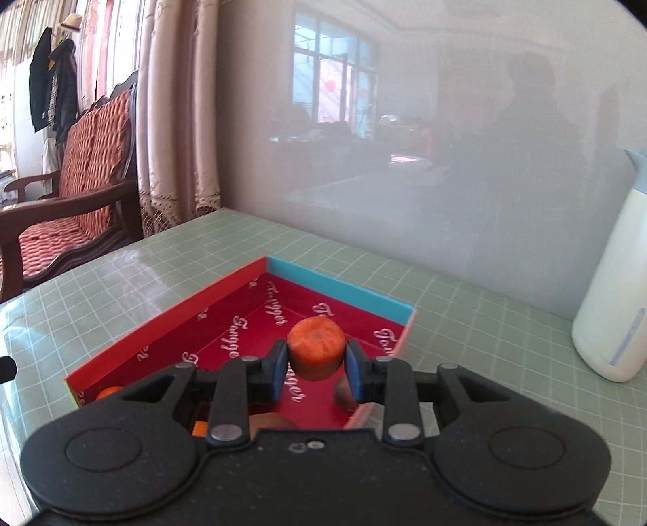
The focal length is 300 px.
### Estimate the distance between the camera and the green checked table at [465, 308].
approx. 0.347 metres

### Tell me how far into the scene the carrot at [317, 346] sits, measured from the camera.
approx. 0.124 metres

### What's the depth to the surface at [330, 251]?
approx. 0.466 metres

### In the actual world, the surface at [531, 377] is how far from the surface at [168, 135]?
approx. 0.758 metres

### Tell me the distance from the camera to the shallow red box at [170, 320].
approx. 0.230 metres

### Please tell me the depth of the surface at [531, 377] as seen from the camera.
approx. 0.244 metres

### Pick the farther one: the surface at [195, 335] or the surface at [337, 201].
the surface at [337, 201]

